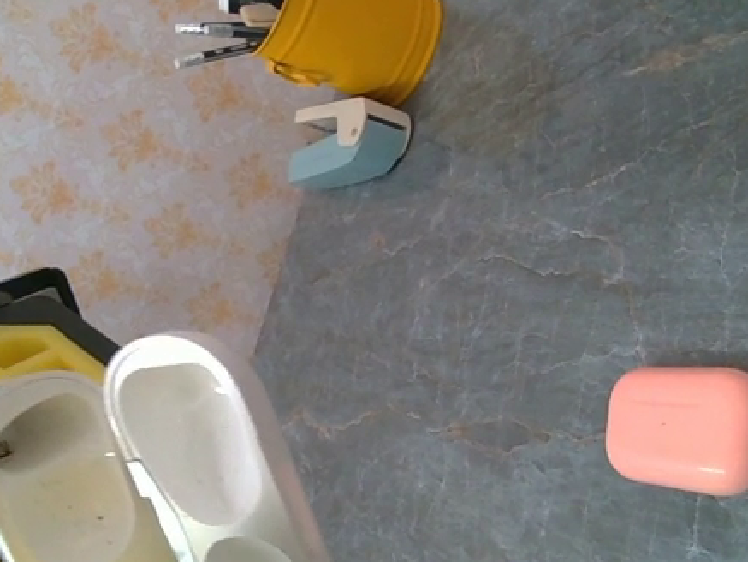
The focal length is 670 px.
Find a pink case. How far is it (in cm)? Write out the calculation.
Position in the image: (688, 430)
Edges: (683, 488), (694, 369)
Apparent size = √((694 - 683)² + (488 - 369)²) = 120 px
Real size ≈ 4.3 cm
Depth = focal length × real size / apparent size = 670 × 4.3 / 120 = 24.0 cm
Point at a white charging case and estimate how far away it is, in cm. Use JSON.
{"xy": [160, 470], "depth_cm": 10.9}
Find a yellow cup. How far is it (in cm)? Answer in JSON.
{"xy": [358, 28], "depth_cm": 45.7}
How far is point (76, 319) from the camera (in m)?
0.156
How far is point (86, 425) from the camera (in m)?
0.122
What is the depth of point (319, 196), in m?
0.612
